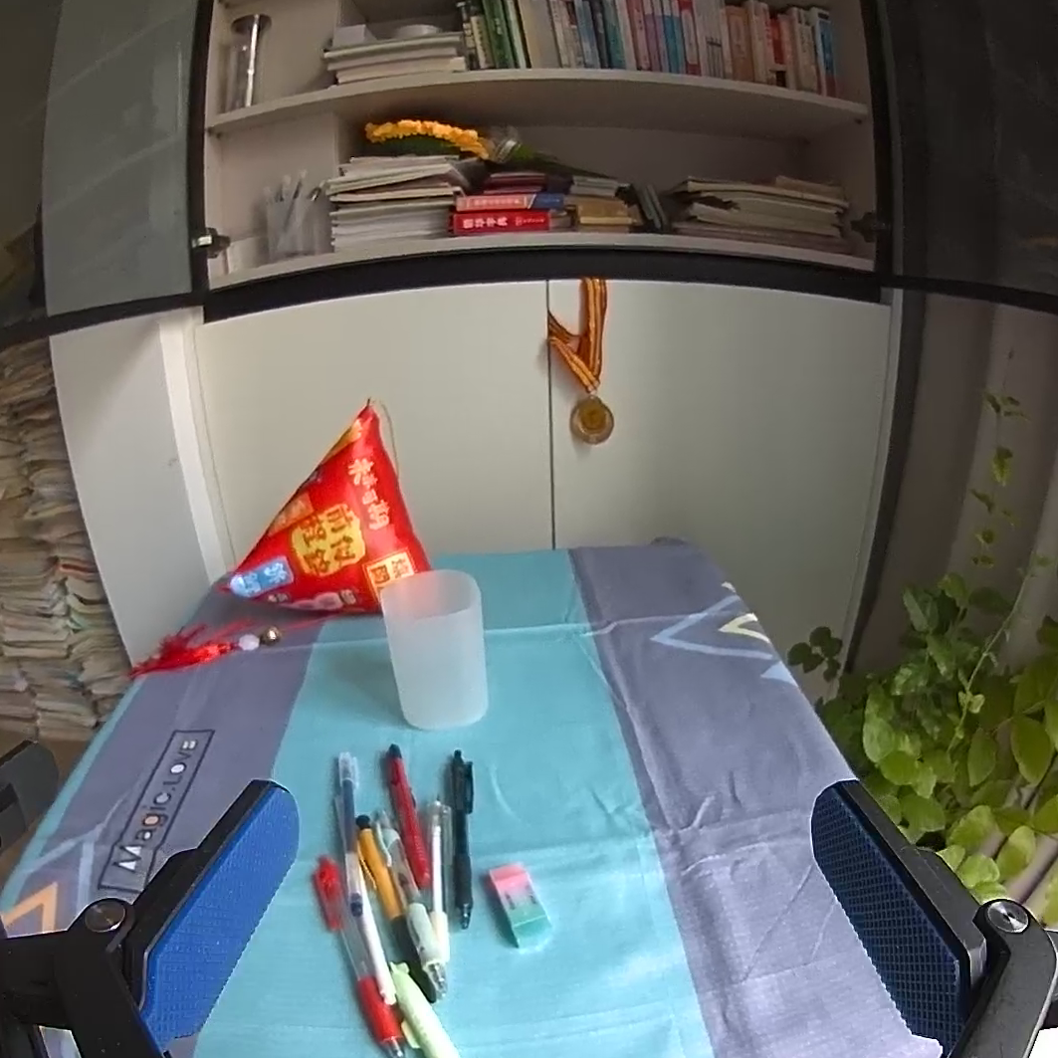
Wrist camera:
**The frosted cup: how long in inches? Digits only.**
4.5

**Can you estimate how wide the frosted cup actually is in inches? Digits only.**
2.5

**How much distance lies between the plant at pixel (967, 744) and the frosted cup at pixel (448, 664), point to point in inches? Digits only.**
22.2

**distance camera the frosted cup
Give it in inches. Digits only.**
16.1

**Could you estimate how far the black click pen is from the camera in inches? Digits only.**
14.3

